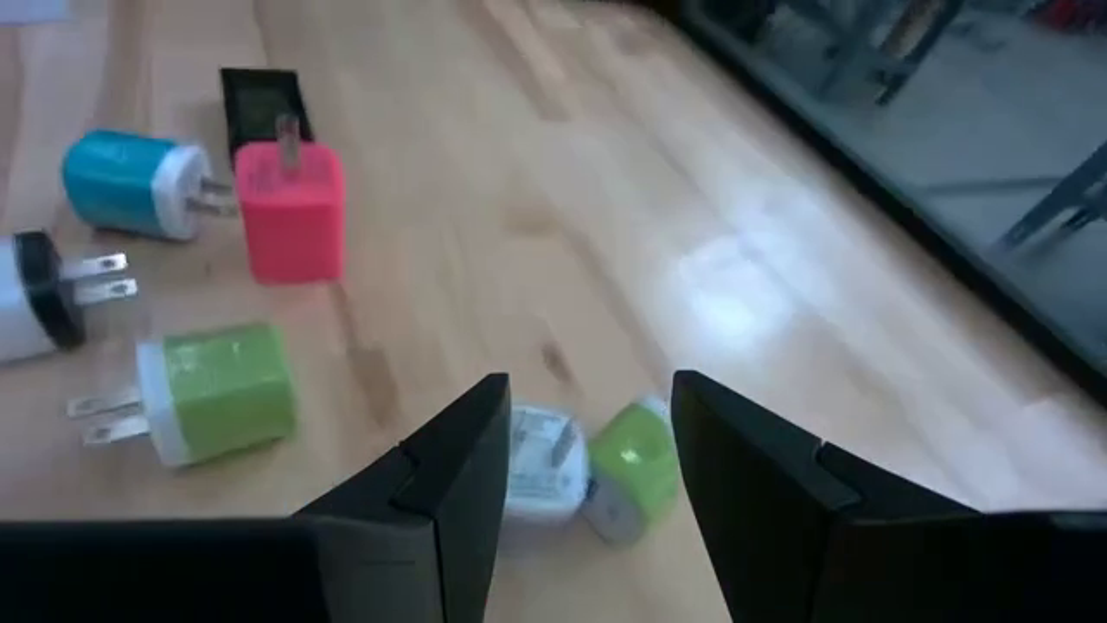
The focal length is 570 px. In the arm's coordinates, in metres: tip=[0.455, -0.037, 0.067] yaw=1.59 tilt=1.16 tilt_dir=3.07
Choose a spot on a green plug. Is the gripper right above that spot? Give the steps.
Green plug: at (632, 457)
Where the gripper would land: (557, 508)
Offset right in the image ≈ 0.023 m
Offset up in the image ≈ 0.020 m
Image right, in the arm's axes = (cos(yaw), sin(yaw)) = (cos(1.59), sin(1.59)) = (-0.019, 1.000)
Image up, in the arm's axes = (-sin(yaw), cos(yaw)) = (-1.000, -0.019)
Move = offset right × image right + offset up × image up = 0.023 × (-0.019, 1.000) + 0.020 × (-1.000, -0.019) = (-0.020, 0.023) m
Target = tip + move = (0.455, -0.037) + (-0.020, 0.023) = (0.435, -0.014) m
Length of the move = √((-0.020)² + 0.023²) = 0.030 m
Lined up (within 0.02 m)? 0.030 ≥ 0.02, so no
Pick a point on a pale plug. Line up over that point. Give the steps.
Pale plug: at (540, 468)
Where the gripper would land: (557, 508)
Offset right in the image ≈ -0.005 m
Offset up in the image ≈ 0.009 m
Image right, in the arm's axes = (cos(yaw), sin(yaw)) = (cos(1.59), sin(1.59)) = (-0.019, 1.000)
Image up, in the arm's axes = (-sin(yaw), cos(yaw)) = (-1.000, -0.019)
Move = offset right × image right + offset up × image up = -0.005 × (-0.019, 1.000) + 0.009 × (-1.000, -0.019) = (-0.009, -0.005) m
Target = tip + move = (0.455, -0.037) + (-0.009, -0.005) = (0.446, -0.042) m
Length of the move = √((-0.009)² + (-0.005)²) = 0.010 m
Lined up to begin with (within 0.02 m)? 0.010 < 0.02, so yes
